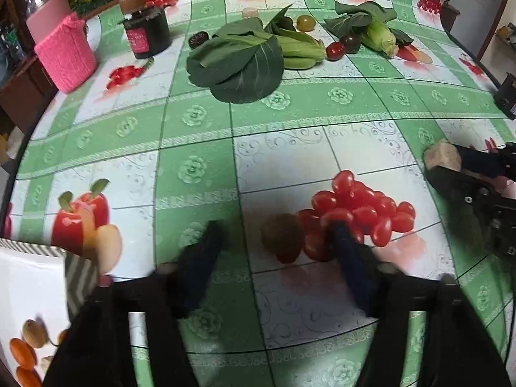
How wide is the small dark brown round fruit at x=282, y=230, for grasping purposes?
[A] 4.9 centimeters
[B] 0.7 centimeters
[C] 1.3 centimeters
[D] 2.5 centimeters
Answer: D
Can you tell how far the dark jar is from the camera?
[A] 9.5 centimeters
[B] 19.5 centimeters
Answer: B
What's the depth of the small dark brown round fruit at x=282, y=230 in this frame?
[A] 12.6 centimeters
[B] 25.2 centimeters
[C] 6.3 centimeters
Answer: A
